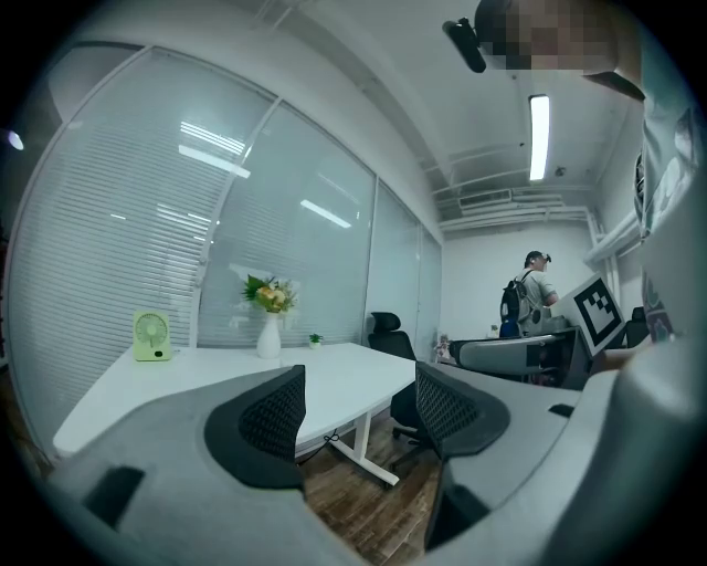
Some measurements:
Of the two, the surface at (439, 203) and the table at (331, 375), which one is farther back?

The surface at (439, 203) is the more distant one.

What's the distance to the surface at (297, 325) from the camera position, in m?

Depth: 0.90 meters.

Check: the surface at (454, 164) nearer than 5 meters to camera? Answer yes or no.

Yes.

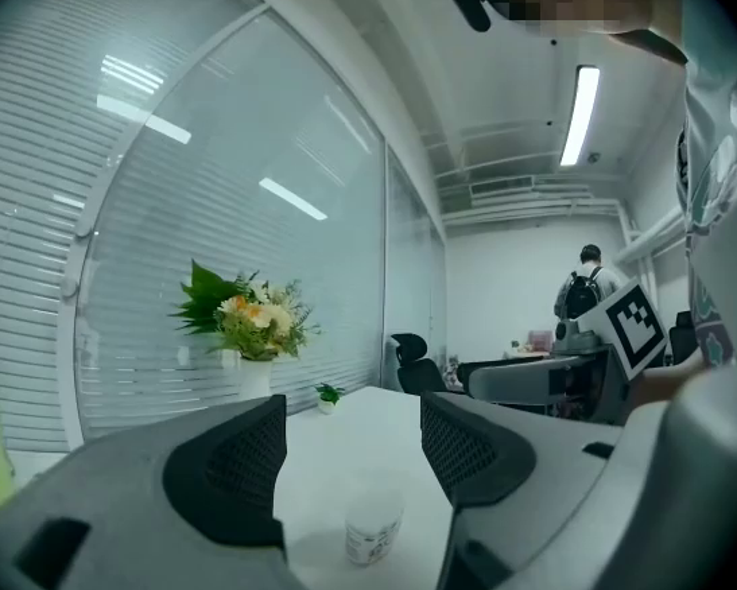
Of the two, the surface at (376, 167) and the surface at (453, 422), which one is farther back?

The surface at (376, 167) is the more distant one.

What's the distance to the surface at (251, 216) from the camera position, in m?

Depth: 0.44 meters.

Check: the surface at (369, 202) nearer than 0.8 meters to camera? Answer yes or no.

No.

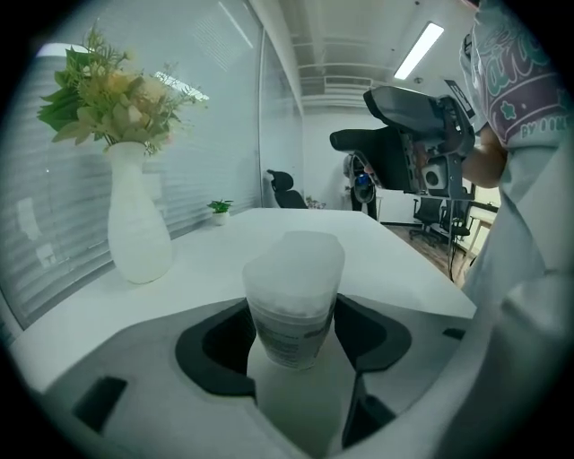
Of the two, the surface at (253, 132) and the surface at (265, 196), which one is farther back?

The surface at (265, 196) is the more distant one.

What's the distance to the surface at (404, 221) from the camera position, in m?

Depth: 2.69 meters.

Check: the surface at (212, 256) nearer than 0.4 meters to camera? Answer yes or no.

Yes.

